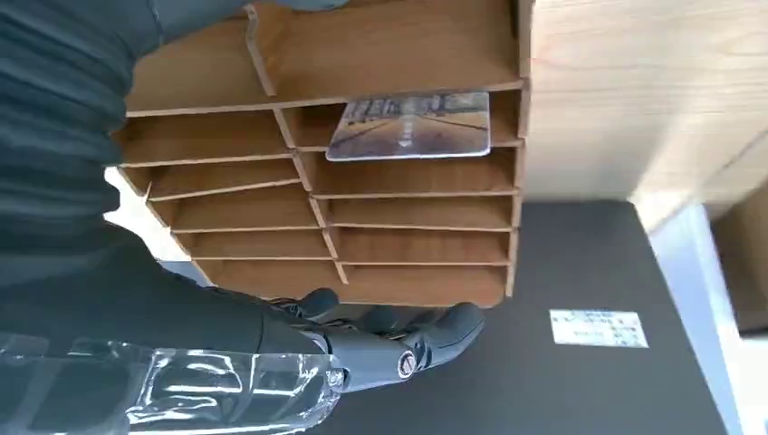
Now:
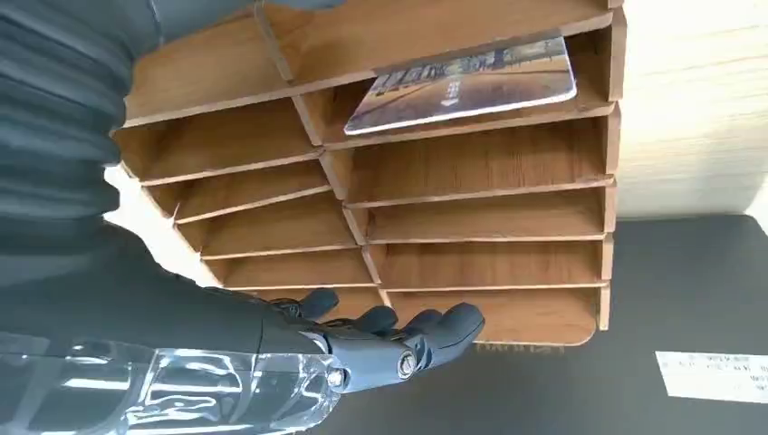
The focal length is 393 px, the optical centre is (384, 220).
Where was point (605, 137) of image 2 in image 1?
[515, 161]
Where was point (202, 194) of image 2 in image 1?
[175, 176]
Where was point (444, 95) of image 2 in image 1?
[401, 135]
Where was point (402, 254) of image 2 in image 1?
[356, 235]
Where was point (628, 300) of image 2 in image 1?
[533, 270]
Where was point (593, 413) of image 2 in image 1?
[499, 358]
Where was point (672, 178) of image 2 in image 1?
[574, 172]
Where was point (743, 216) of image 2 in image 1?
[625, 203]
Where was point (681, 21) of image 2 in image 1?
[582, 57]
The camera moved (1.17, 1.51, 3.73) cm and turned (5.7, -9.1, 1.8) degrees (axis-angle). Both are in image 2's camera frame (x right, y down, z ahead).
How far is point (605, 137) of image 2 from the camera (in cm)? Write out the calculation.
Same point in image 1: (515, 161)
Lens distortion: small
Without the rotation = (515, 161) rotated by (-5.7, 9.1, -1.8) degrees = (586, 193)
Disparity in y = 193 − 137 = 56 px
Pixels from centre = 193 − 220 = -27 px
Depth = (focal length × move down − pixels from centre × move ahead) ÷ disparity = (393 × 1.51 − (-27) × 3.73) ÷ 56 = (593.43 − (-100.71)) ÷ 56 = 694.14 ÷ 56 = 12.4 cm
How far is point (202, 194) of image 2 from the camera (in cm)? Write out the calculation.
Same point in image 1: (175, 176)
Lens distortion: small
Without the rotation = (175, 176) rotated by (-5.7, 9.1, -1.8) degrees = (250, 222)
Disparity in x = 250 − 202 = 48 px
Pixels from centre = 250 − 384 = -134 px
Depth = (focal length × move right − pixels from centre × move ahead) ÷ disparity = (393 × 1.17 − (-134) × 3.73) ÷ 48 = (459.81 − (-499.82)) ÷ 48 = 959.63 ÷ 48 = 20.0 cm
